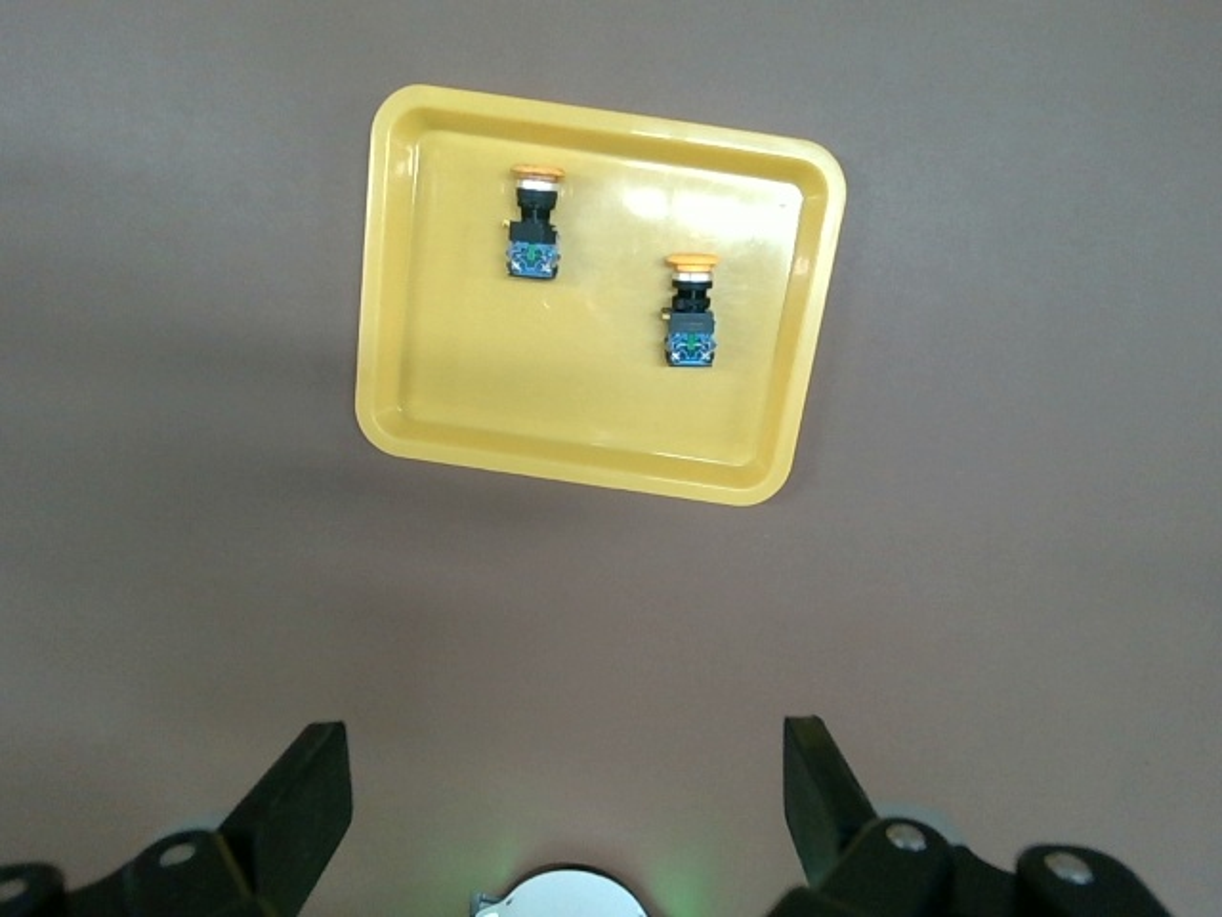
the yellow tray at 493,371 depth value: 57.4 cm
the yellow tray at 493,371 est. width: 33.1 cm
